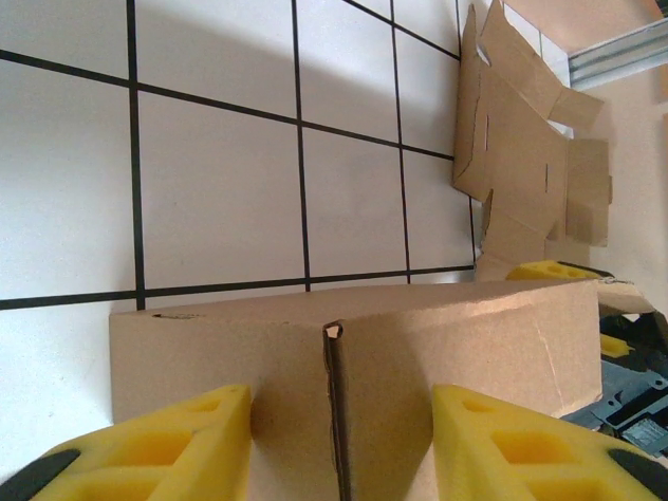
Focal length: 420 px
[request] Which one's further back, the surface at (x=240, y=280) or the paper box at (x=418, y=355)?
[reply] surface at (x=240, y=280)
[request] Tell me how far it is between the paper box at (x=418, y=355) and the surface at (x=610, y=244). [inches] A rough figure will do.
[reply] 25
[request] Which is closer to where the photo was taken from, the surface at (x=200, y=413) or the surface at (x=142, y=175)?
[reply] surface at (x=200, y=413)
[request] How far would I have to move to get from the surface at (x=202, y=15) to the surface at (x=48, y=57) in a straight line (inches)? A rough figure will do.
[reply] 3
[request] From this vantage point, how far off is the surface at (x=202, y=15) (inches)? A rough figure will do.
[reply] 9
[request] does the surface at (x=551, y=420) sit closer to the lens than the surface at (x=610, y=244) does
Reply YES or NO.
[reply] YES.
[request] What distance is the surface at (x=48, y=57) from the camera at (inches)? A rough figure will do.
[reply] 7
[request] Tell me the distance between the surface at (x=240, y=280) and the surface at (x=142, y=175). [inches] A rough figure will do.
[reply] 3
